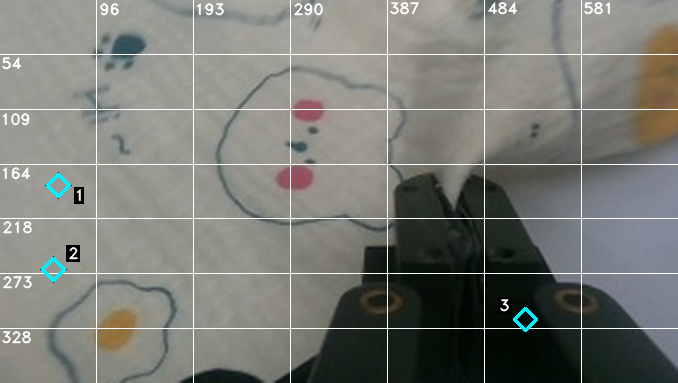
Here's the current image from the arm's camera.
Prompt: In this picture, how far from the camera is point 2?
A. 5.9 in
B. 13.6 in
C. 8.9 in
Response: A

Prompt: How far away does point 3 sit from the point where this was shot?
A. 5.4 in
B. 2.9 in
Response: B

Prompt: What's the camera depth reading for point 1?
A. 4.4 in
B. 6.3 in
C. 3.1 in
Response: B

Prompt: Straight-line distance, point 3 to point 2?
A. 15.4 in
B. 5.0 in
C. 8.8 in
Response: B

